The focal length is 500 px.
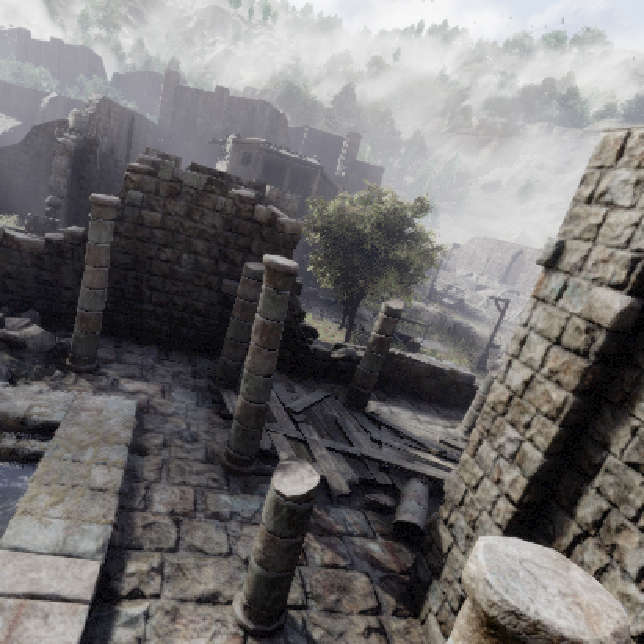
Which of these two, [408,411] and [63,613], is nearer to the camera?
[63,613]

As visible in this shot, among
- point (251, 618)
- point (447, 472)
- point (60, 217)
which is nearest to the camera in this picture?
point (251, 618)

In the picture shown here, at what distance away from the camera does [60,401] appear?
912cm

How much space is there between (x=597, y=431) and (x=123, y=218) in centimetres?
1192

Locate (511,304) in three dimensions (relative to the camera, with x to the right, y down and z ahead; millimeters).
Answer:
(18760, -1353, 53068)

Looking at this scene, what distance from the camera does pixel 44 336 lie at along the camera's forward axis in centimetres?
1109

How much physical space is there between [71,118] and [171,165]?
2468 cm

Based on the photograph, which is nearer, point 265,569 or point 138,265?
point 265,569

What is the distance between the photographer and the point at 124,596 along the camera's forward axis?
5.64 meters

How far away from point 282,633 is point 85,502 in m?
3.25

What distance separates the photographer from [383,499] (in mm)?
9595

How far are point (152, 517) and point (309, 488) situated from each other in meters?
3.17

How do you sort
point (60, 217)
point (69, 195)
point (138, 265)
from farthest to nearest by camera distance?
point (69, 195) > point (60, 217) > point (138, 265)

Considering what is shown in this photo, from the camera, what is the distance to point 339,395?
1492 centimetres

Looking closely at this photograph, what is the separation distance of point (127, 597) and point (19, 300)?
33.5ft

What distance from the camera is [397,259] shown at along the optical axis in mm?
26195

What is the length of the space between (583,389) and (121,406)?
25.5 feet

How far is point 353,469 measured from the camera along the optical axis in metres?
10.3

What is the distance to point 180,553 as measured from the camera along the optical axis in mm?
6629

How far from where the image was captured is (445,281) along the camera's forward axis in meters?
60.9

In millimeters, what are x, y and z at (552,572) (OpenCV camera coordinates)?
(959, 1060, 2087)

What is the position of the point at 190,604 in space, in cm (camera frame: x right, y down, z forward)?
(-168, 359, 586)

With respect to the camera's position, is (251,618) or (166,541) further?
(166,541)
